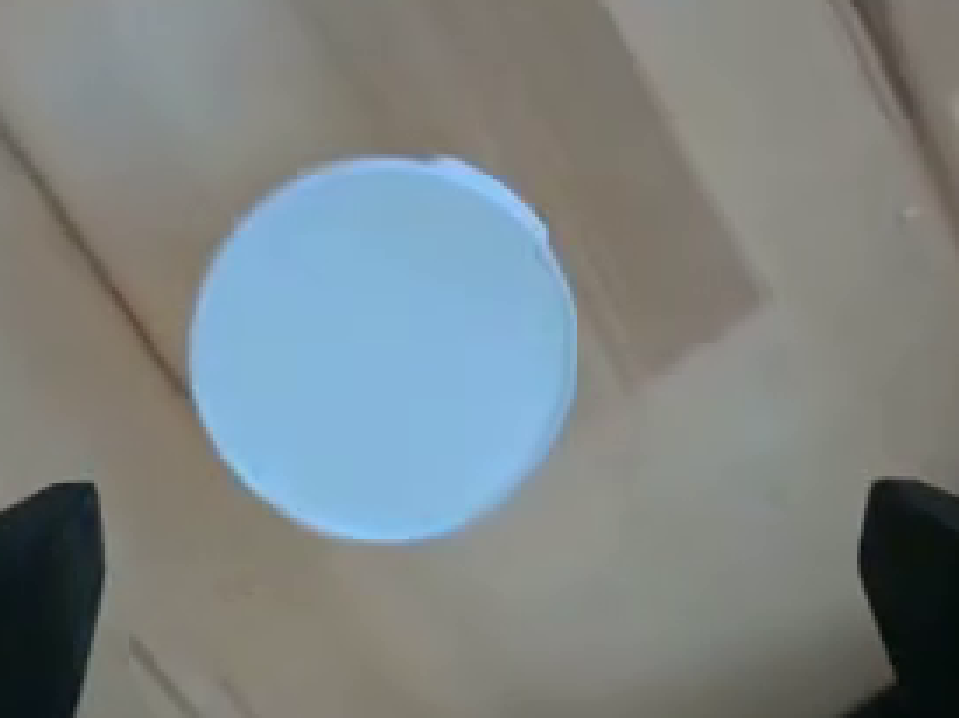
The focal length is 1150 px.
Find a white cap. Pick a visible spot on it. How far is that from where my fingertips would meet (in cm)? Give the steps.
Where the fingertips would meet: pixel (511, 548), depth ~ 10.9 cm
White cap: pixel (383, 320), depth ~ 13.7 cm
Ahead = object depth - fingertip depth = 13.7 - 10.9 = 2.8 cm
Right of the fingertips ~ -1.3 cm
Down from the fingertips ~ -2.2 cm
Total distance = sqrt(ahead**2 + right**2 + down**2) = sqrt(2.8**2 + (-1.3)**2 + (-2.2)**2) = 3.8 cm
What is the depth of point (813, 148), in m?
0.199
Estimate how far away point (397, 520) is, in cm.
14.0
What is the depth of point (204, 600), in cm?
21.0
